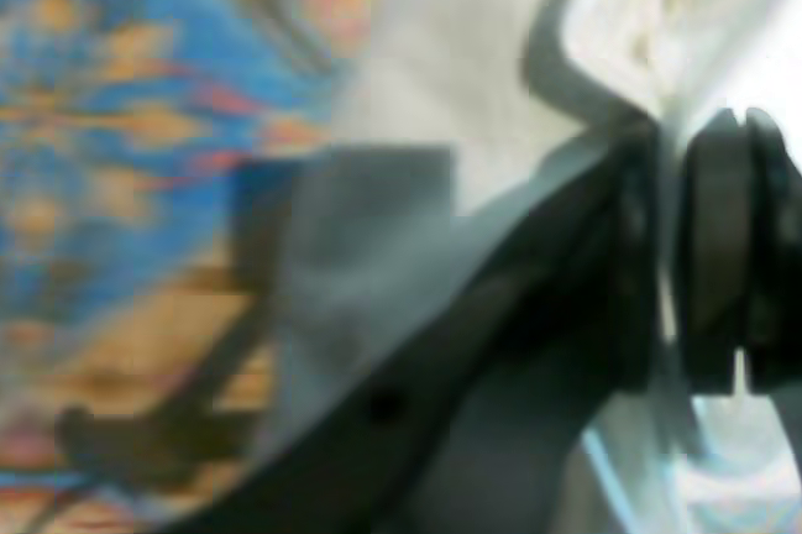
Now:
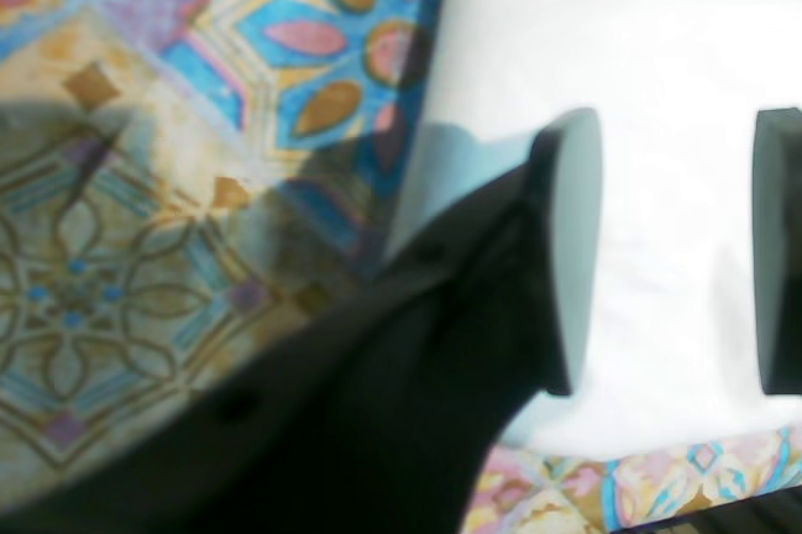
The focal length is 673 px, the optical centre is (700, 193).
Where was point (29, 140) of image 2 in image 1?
[302, 253]
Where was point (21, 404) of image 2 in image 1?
hidden
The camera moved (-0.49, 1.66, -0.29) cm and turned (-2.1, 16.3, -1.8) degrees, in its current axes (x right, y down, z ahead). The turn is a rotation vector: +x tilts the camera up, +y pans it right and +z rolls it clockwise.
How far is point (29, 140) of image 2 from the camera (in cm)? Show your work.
Same point in image 1: (302, 253)
Lens distortion: too large to triangulate
Depth by eye ≈ 13.7 cm
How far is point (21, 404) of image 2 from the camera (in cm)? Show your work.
Same point in image 1: hidden, so can't triangulate
Depth by eye ≈ 14.3 cm
